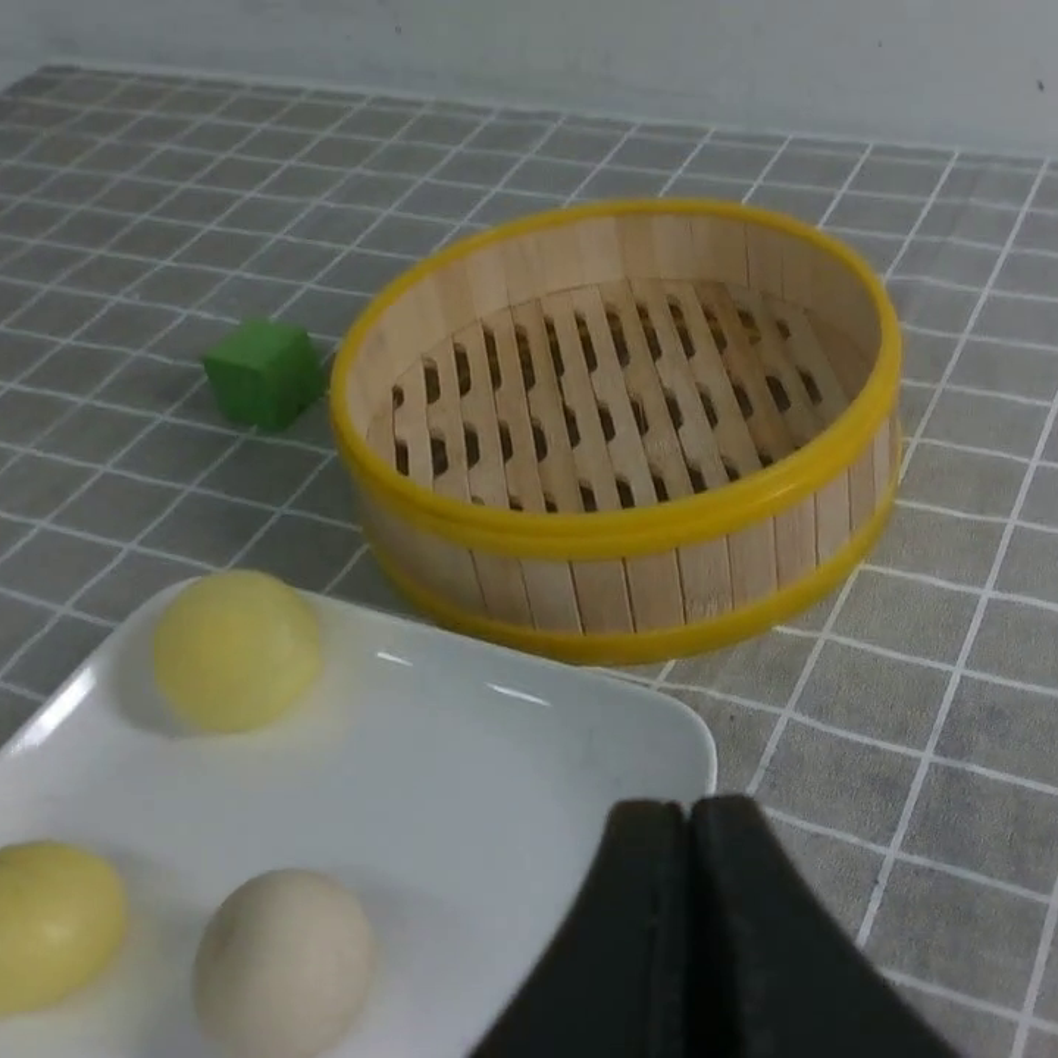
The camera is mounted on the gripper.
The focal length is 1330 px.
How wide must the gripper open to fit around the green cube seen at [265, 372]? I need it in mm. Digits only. 53
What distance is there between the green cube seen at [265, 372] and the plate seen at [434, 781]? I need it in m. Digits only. 0.236
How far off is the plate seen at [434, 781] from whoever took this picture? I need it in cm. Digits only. 44.1
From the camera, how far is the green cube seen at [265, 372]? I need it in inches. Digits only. 23.2
